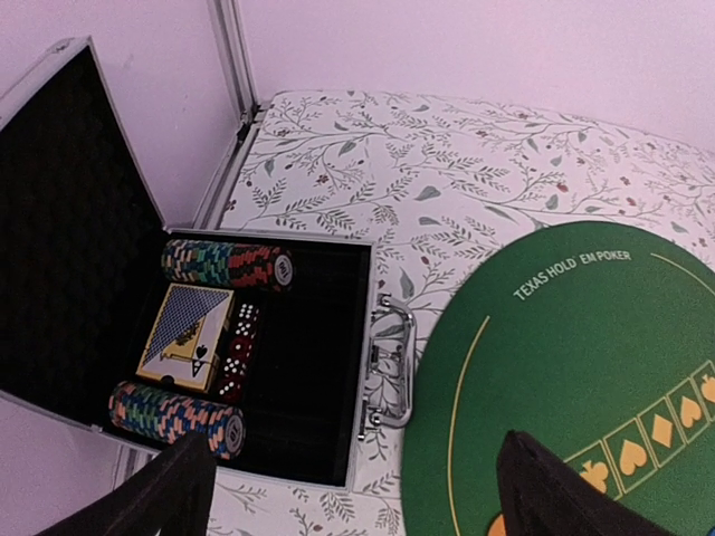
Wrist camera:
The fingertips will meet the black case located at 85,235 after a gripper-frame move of 19.9 centimetres left, 0.6 centimetres up and 15.6 centimetres forward.
